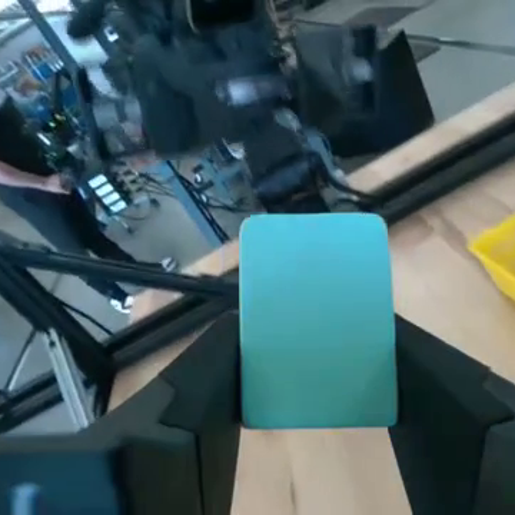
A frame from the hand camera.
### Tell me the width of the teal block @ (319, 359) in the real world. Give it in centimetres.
3.1

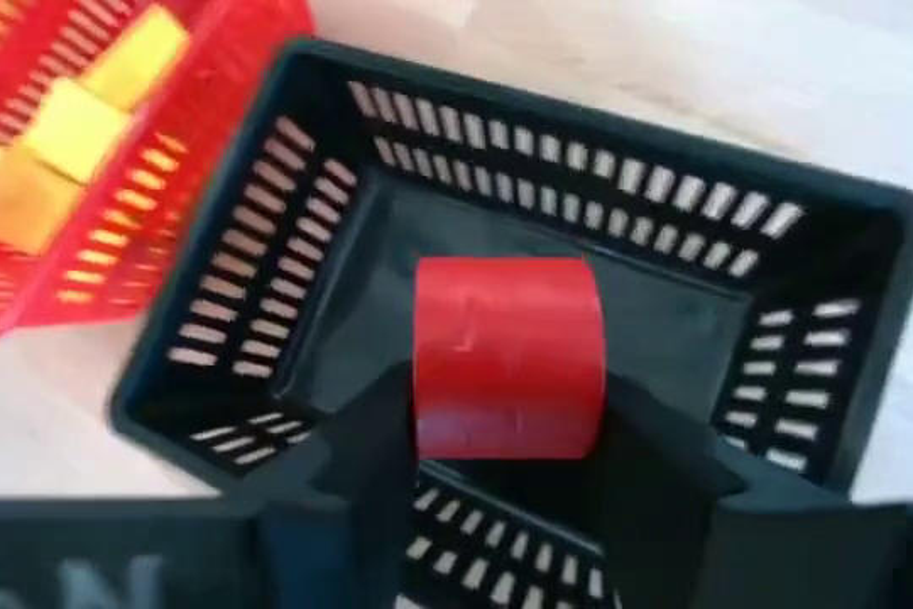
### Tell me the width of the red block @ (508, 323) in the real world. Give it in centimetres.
3.0

